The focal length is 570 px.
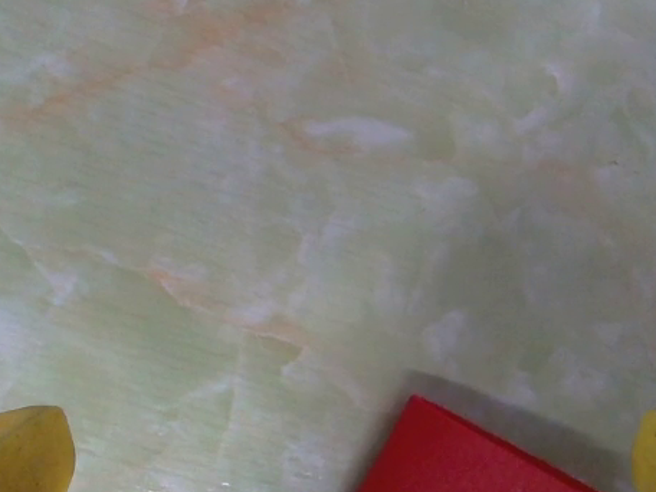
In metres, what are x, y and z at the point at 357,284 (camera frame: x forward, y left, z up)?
(0.157, -0.008, -0.010)

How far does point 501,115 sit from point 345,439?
0.103 meters

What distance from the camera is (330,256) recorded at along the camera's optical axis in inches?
6.09

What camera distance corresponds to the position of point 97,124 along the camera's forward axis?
0.461 feet

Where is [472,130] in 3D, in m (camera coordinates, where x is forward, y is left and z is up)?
(0.161, -0.042, 0.034)

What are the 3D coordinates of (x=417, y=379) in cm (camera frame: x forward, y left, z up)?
(16.2, -2.6, -3.8)

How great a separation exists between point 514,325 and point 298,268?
6.7 cm

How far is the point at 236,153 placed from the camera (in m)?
0.148

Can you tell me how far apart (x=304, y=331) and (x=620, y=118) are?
11.7 cm

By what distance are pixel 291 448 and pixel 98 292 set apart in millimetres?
65

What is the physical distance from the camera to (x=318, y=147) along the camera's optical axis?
152mm

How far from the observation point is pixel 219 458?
0.497 ft

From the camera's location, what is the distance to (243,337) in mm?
151

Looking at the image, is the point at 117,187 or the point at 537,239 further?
the point at 537,239

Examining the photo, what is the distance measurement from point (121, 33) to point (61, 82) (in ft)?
0.063

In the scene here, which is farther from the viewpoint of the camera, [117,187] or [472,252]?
[472,252]

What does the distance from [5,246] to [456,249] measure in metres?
0.118

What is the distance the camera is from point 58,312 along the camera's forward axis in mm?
141

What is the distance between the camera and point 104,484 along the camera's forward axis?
14.6cm

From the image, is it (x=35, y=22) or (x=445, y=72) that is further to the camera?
(x=445, y=72)

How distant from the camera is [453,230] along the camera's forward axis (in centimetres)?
16.2
